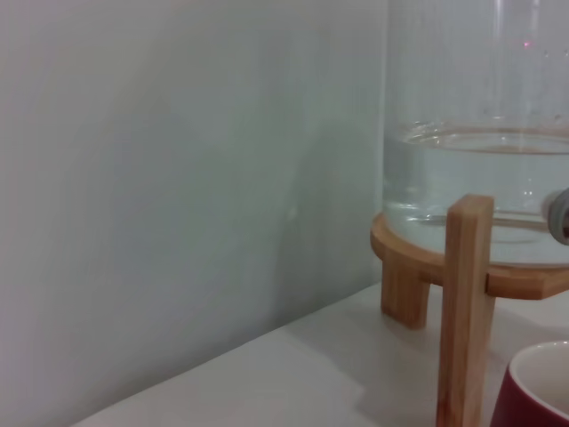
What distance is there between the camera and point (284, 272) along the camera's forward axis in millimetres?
441

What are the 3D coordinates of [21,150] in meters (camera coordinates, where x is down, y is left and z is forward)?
(-0.034, 0.135, 0.288)

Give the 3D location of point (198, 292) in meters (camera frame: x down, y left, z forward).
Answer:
(0.055, 0.057, 0.388)

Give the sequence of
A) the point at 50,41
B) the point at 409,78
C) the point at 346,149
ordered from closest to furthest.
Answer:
the point at 50,41 < the point at 409,78 < the point at 346,149

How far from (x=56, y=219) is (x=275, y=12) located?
0.651 feet

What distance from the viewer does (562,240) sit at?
0.275 m

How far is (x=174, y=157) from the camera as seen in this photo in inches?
13.75

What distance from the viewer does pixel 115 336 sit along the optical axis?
0.352 metres

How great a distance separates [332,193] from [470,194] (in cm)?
19.0

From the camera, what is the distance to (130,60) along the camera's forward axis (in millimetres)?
315

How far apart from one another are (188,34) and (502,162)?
197 mm

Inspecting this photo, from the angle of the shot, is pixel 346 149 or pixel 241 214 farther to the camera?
pixel 346 149

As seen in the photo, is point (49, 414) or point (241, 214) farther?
point (241, 214)

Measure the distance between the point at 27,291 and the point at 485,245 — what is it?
0.817 ft

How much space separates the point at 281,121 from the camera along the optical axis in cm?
40.1

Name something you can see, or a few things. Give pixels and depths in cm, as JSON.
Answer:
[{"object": "wooden stand", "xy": [465, 311], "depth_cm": 26.5}]

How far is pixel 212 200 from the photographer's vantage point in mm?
377

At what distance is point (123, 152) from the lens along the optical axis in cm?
32.5
